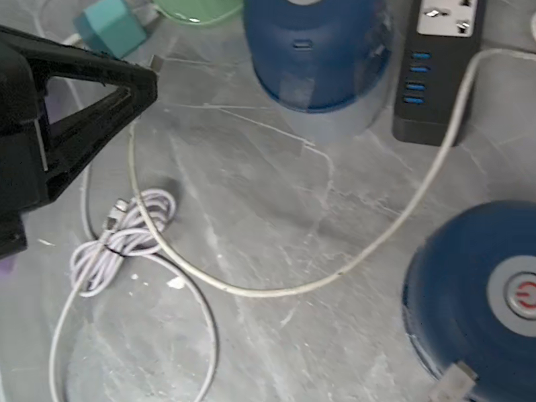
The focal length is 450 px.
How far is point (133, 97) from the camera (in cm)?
22.9
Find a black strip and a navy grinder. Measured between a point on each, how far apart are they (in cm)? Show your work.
Black strip: pixel (442, 27), depth ≈ 30.1 cm
Navy grinder: pixel (315, 18), depth ≈ 23.2 cm
Offset across the image ≈ 9.6 cm
Depth offset = 30.1 - 23.2 = 6.9 cm
Distance = √(offset across the image² + depth offset²) = √(9.6² + 6.9²) = 11.8 cm
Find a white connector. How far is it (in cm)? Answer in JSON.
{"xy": [451, 386], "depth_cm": 17.9}
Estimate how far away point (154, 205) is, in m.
0.362
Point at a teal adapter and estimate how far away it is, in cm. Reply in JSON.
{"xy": [110, 27], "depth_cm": 37.4}
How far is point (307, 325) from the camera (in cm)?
30.8
